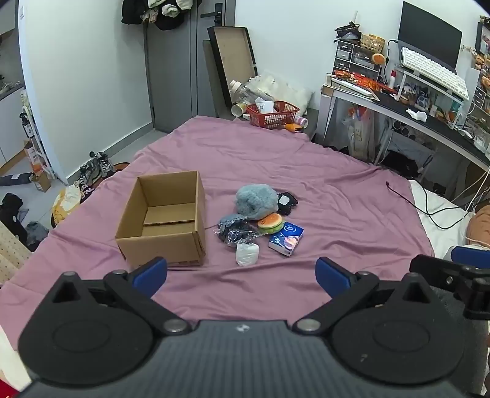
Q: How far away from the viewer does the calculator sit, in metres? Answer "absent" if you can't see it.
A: absent
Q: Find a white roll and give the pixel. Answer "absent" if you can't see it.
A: (246,254)
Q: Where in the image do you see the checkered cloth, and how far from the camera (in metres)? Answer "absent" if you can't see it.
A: absent
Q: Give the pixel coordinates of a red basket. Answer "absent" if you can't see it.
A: (272,117)
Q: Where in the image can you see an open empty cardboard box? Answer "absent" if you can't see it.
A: (165,219)
